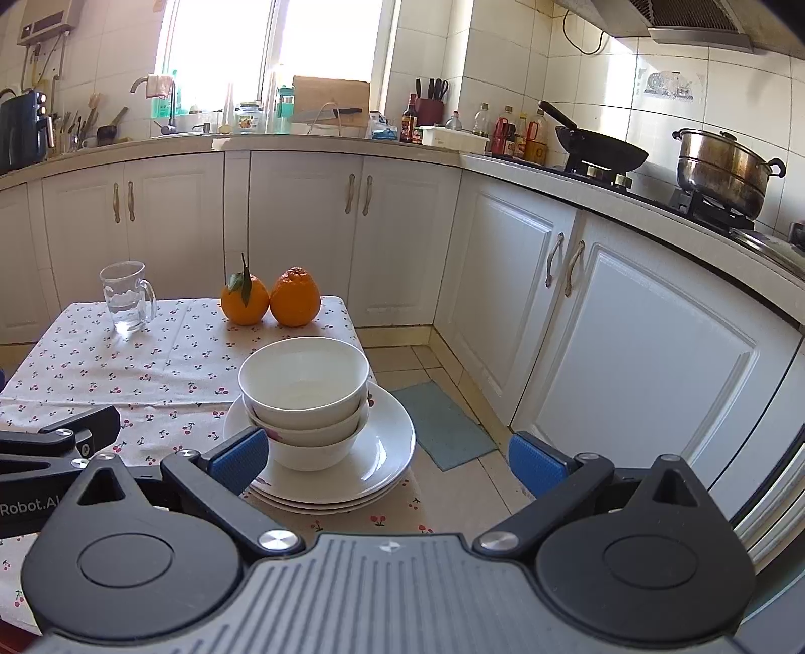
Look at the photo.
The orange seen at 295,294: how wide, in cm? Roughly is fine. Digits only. 8
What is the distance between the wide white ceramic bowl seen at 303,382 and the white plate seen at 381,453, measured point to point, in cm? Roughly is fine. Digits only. 10
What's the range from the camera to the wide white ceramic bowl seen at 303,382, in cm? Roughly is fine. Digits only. 33
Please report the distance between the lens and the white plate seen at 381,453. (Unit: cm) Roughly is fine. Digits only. 36
